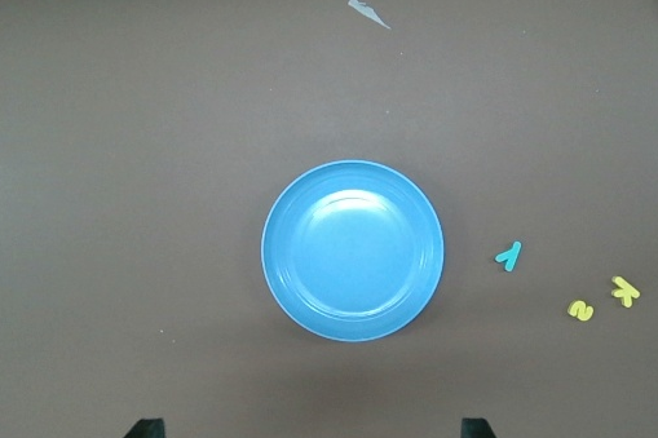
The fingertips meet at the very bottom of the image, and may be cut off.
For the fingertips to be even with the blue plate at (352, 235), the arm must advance 0.40m.
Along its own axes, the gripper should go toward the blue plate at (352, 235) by 0.02m to the right and 0.03m up.
